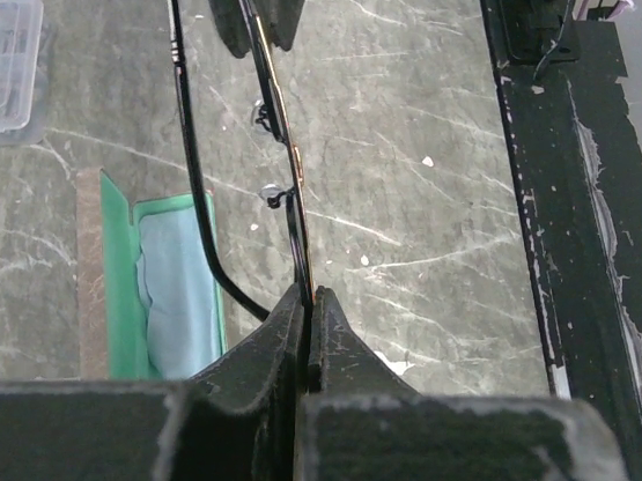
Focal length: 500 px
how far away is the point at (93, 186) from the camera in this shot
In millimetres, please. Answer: About 334 millimetres.
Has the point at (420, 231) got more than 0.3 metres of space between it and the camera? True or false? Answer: True.
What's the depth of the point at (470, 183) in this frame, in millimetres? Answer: About 428 millimetres.
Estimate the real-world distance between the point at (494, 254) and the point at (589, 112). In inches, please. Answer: About 6.7 inches.
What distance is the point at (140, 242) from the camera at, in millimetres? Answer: About 398 millimetres.
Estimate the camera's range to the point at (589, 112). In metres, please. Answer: About 0.446 metres.
